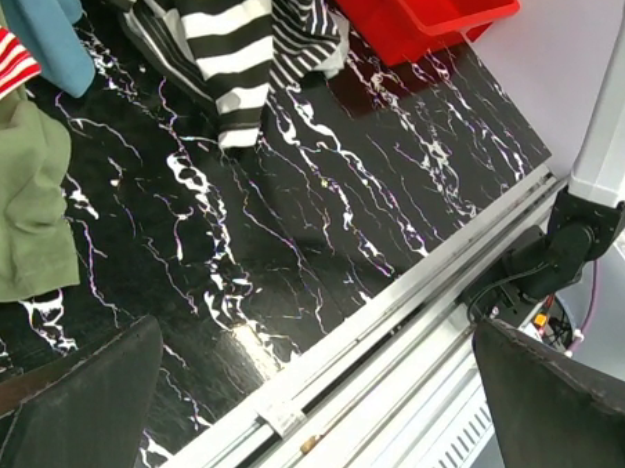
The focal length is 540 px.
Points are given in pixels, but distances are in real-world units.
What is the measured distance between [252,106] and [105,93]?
4.84 inches

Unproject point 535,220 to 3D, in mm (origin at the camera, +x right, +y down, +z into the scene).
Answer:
(298, -18, 711)

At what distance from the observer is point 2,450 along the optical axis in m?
0.074

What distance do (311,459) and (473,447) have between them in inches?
6.70

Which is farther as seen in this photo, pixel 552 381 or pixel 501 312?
pixel 501 312

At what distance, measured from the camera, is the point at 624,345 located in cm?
67.9

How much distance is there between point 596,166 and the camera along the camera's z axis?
0.491 meters

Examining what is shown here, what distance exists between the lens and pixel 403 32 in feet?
2.123

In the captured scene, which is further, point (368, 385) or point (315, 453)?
point (368, 385)

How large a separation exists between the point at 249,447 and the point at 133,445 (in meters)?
0.279

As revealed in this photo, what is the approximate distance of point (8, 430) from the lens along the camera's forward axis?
0.248 ft

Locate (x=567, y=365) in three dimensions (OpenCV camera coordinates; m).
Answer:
(0.050, 0.025, 0.102)

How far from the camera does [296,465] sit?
39.3 cm

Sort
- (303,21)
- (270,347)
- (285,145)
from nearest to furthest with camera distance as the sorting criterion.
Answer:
(270,347)
(303,21)
(285,145)

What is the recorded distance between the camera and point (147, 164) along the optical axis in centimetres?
44.9

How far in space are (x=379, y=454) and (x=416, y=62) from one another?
0.522 m

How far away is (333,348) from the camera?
1.504ft

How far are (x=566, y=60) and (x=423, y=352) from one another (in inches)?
21.31

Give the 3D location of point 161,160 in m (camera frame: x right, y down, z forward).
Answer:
(-0.126, -0.061, 0.458)

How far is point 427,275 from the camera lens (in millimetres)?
557

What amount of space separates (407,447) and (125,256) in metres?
0.278

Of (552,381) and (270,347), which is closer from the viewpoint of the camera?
(552,381)

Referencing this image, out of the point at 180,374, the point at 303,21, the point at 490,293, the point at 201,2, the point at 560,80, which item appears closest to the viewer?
the point at 180,374
